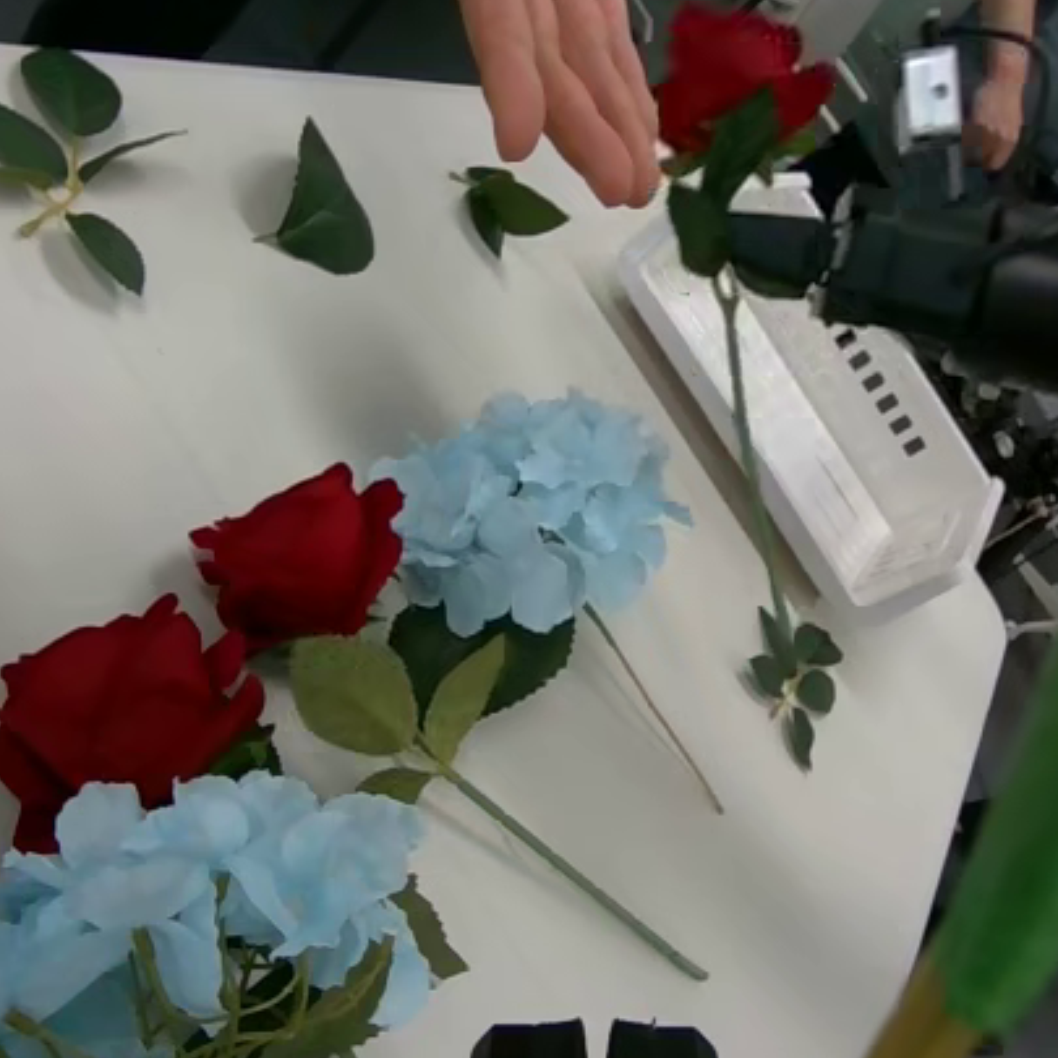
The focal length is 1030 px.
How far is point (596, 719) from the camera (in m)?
0.576
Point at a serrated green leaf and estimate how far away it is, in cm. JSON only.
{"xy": [338, 690], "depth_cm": 40.6}
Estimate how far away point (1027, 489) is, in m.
1.435
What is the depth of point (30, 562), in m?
0.379
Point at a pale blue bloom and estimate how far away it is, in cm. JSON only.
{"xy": [539, 518], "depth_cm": 48.4}
